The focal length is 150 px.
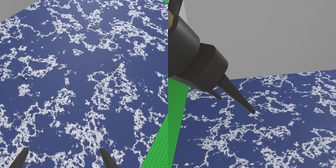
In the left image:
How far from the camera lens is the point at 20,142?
0.30 m

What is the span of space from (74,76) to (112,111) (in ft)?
0.42

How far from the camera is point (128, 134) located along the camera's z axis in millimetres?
349

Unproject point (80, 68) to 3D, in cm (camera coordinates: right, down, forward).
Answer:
(-1.0, -4.3, 42.1)

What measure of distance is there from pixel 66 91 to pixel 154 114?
21.1cm

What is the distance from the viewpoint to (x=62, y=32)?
48.5 cm

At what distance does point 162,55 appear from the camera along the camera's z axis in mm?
496

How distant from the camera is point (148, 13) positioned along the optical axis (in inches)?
23.75

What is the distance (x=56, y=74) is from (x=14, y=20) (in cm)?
25.5

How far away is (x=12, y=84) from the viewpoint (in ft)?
1.18

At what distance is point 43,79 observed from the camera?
38.3 centimetres

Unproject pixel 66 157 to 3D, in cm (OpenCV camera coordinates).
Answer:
(-3.4, 14.6, 30.1)

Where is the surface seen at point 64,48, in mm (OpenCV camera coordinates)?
(-59, -104, 449)

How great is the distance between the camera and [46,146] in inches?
11.95

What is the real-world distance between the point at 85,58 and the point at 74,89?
0.360ft

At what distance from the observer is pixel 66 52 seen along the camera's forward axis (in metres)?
0.44

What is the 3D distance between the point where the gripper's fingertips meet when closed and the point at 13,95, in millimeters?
232

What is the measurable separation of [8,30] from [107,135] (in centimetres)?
41.6

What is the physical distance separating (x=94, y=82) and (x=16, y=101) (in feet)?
0.65
